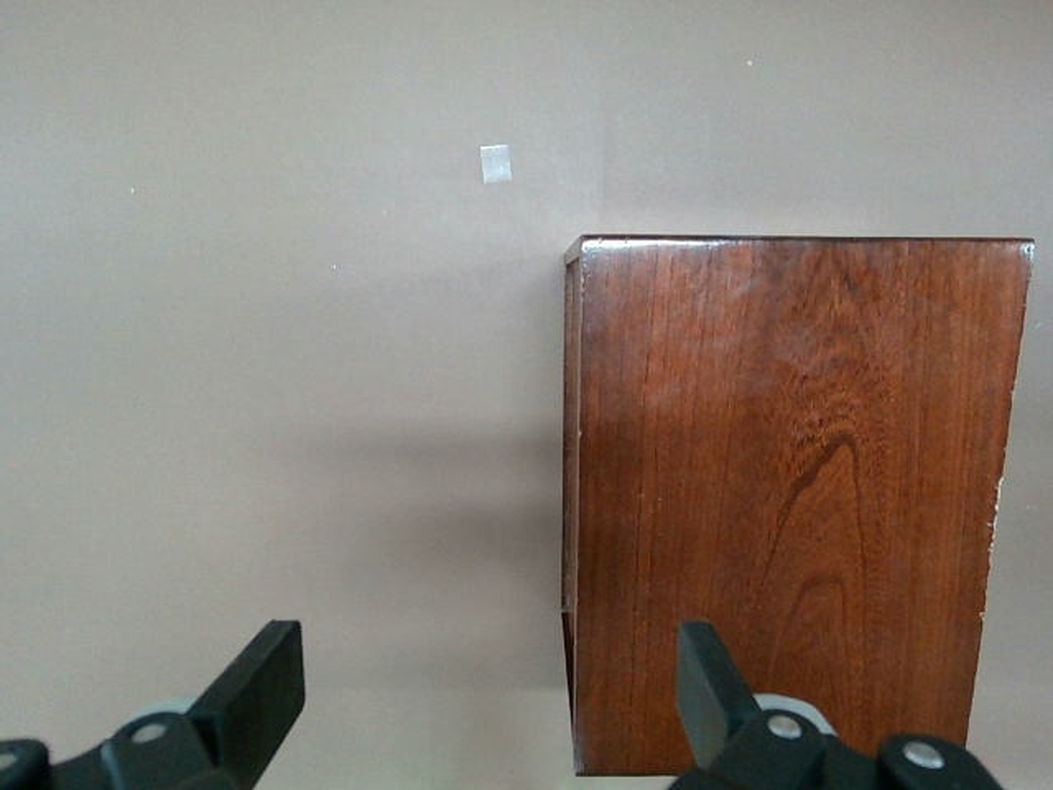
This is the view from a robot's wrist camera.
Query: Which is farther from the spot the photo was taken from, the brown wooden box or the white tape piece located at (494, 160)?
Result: The white tape piece.
